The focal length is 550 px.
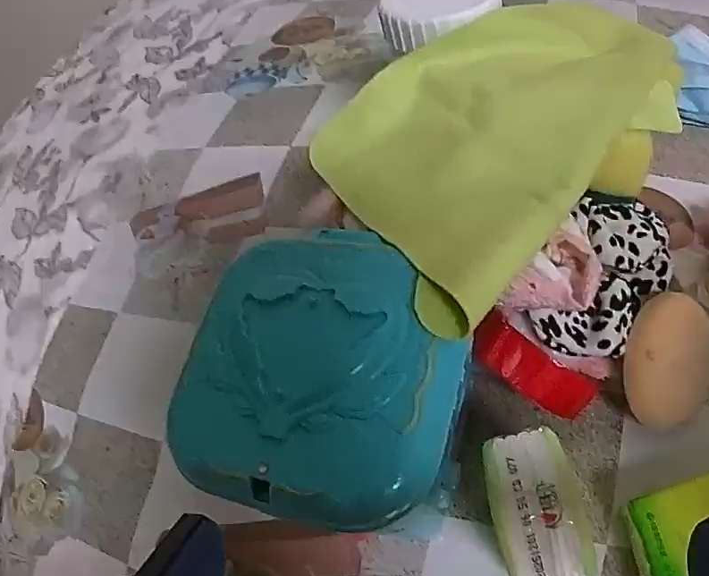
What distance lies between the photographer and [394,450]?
0.126 metres

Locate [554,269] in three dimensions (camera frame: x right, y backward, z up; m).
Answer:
(0.055, -0.145, 0.006)

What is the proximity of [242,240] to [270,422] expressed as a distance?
0.571 ft

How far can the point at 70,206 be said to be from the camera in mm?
372

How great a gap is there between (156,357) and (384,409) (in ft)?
0.584

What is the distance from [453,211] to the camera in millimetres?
159

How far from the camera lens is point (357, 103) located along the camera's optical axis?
0.670ft

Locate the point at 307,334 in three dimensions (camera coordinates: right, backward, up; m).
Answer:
(-0.013, -0.144, -0.012)

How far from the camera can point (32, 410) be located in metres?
0.281

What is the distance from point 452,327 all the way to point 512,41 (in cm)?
13.2

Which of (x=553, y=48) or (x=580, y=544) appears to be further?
(x=553, y=48)

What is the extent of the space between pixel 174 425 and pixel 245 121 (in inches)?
10.15

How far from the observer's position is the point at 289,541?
0.201 meters

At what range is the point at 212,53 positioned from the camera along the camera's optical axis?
42.8 cm

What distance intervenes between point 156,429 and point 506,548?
0.598ft

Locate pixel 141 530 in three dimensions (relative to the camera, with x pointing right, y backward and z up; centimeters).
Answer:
(-10.2, -22.2, -10.6)

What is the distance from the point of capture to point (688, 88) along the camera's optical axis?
0.248m

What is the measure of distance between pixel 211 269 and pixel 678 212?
0.787ft

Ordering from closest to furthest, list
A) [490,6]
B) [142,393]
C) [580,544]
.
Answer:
[580,544] → [490,6] → [142,393]

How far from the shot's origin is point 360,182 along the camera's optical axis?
0.194 m

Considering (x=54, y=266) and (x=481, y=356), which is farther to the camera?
(x=54, y=266)

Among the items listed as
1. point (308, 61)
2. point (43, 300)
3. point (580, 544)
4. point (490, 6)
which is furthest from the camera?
point (308, 61)

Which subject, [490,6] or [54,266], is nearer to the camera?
[490,6]
